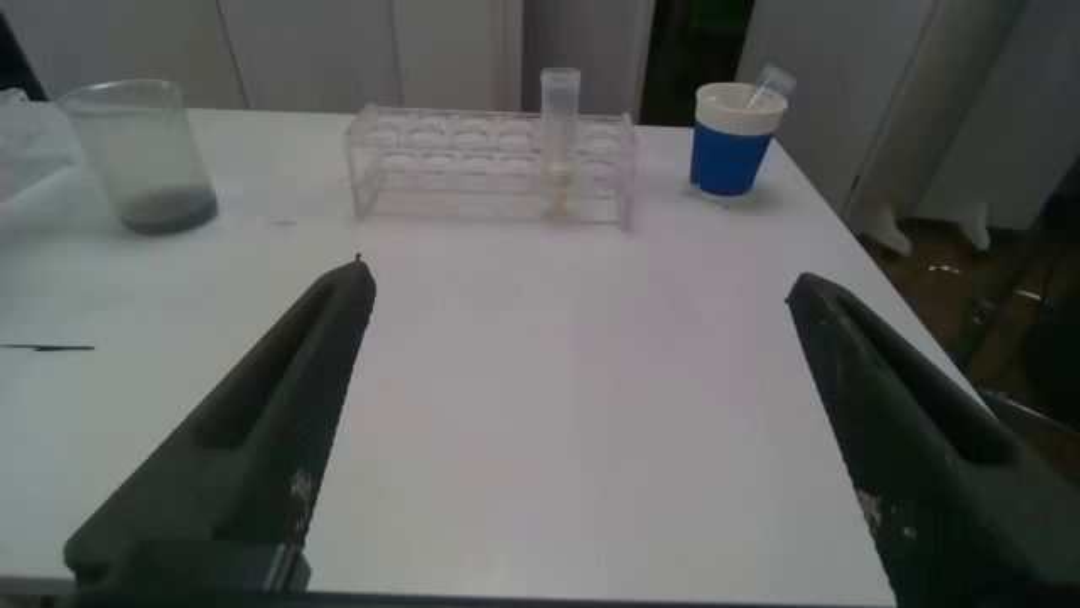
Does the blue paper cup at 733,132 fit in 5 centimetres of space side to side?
No
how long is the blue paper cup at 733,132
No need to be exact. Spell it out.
Ten centimetres
